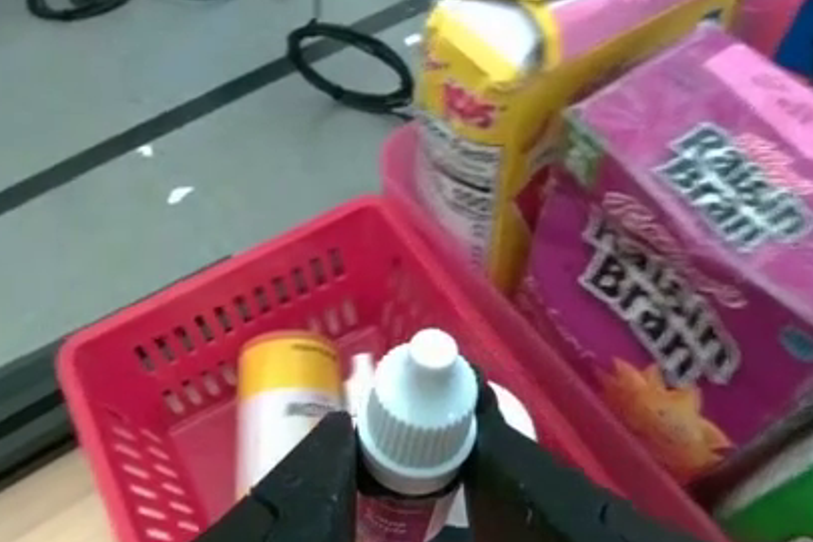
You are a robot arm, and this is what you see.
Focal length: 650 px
Question: For the yellow cap at (280, 378) to have a smaller x coordinate than the tiny bottle at (416, 426), which way must the x-axis increase across the image: left or right?
Answer: right

Question: If the wrist turned the camera toward the red basket at (183, 356), would it be turning left or right?
Answer: left

Question: Which direction, as seen by the camera, would carry the tiny bottle at (416, 426) toward the yellow cap at (280, 378) rather than away from it: left or right?
Answer: left

Question: Would the lens need a shorter focus distance for the tiny bottle at (416, 426) than for the yellow cap at (280, 378)?
Answer: yes

